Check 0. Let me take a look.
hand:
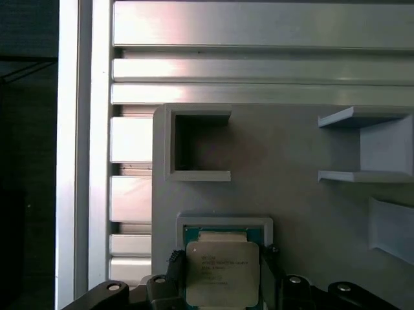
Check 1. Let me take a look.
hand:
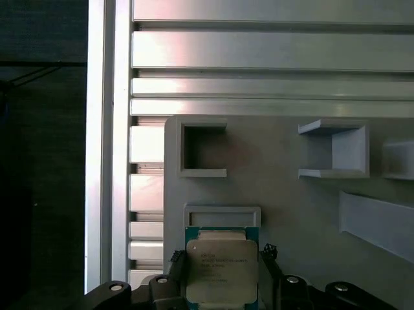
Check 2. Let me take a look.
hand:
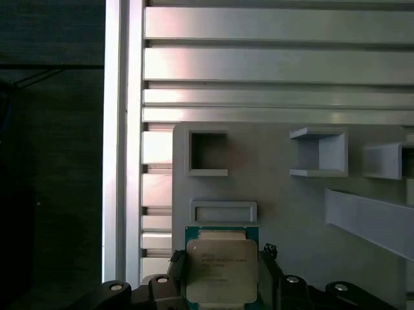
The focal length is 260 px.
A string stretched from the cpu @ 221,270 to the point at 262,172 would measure 107 millimetres.
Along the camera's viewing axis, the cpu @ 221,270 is 155 millimetres out.
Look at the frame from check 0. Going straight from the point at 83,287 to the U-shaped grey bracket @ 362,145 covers 209 millimetres.
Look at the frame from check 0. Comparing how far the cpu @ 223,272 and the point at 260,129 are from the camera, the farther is the point at 260,129.
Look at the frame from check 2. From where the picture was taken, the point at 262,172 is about 236 millimetres away.
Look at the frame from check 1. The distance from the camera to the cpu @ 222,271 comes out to 155 millimetres.
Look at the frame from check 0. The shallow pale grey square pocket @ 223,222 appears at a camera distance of 155 millimetres.
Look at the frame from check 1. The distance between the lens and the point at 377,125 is 206 millimetres.
